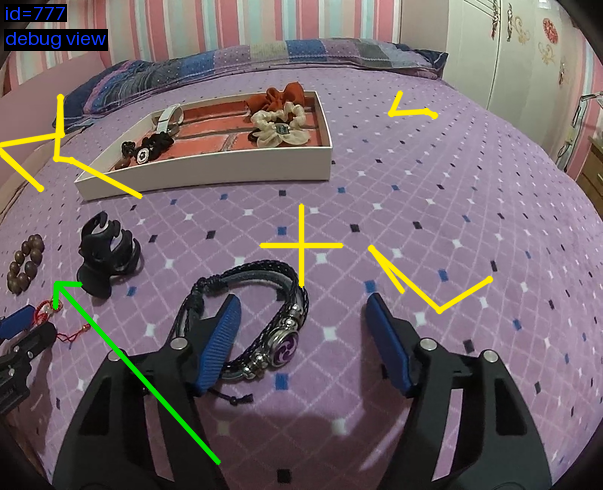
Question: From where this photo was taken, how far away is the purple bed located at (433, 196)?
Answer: 19.2 centimetres.

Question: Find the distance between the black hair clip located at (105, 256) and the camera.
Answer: 11.3 centimetres.

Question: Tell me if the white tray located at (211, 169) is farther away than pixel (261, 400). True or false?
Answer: True.

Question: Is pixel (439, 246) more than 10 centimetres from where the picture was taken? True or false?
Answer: True.

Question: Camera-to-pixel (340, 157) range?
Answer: 24.6 centimetres.

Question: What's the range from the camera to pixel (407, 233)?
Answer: 16.2 centimetres.

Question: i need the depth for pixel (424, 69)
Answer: 81.4 centimetres.

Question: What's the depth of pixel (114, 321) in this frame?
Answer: 11.1 centimetres.

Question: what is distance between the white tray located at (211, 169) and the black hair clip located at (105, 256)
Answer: 12.4 centimetres.

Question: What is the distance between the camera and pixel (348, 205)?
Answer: 18.8 centimetres.

